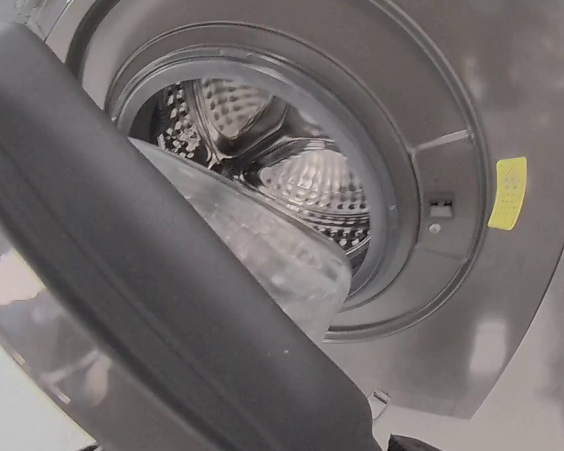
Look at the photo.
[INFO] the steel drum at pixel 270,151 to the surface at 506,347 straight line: 50.6 cm
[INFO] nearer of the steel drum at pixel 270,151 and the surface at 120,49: the surface at 120,49
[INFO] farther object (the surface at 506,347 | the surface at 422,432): the surface at 422,432
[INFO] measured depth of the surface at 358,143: 20.0 cm
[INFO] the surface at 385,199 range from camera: 22.0 cm
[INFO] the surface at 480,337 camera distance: 25.3 cm
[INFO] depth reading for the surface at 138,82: 22.7 cm
